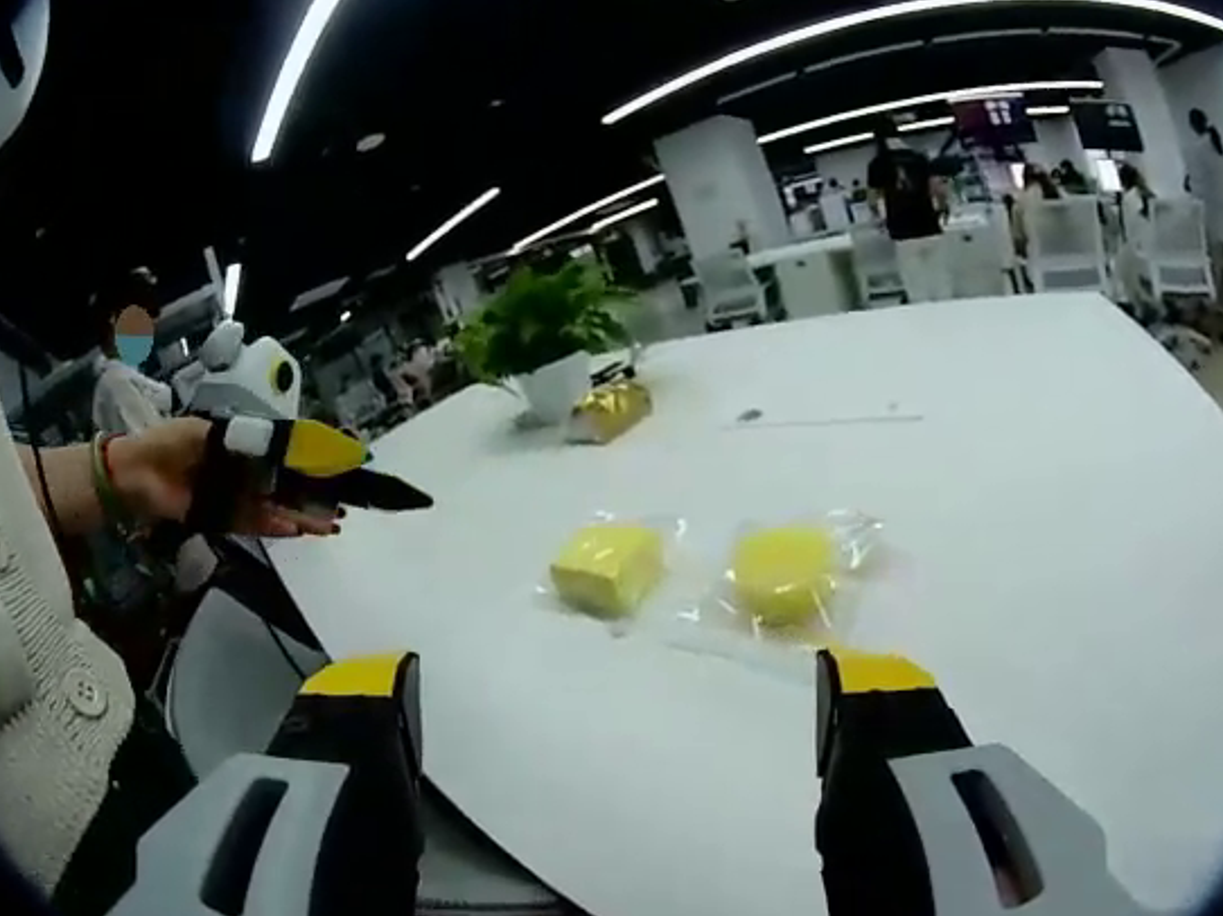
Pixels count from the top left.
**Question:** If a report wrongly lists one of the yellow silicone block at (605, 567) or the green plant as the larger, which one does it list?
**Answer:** The yellow silicone block.

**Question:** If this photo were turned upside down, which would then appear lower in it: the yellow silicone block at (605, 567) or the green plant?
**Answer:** The green plant.

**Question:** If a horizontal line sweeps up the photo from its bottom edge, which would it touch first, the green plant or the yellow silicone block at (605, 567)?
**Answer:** The yellow silicone block.

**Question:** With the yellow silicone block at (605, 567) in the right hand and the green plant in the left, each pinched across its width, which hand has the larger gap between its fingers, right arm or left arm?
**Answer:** Left arm.

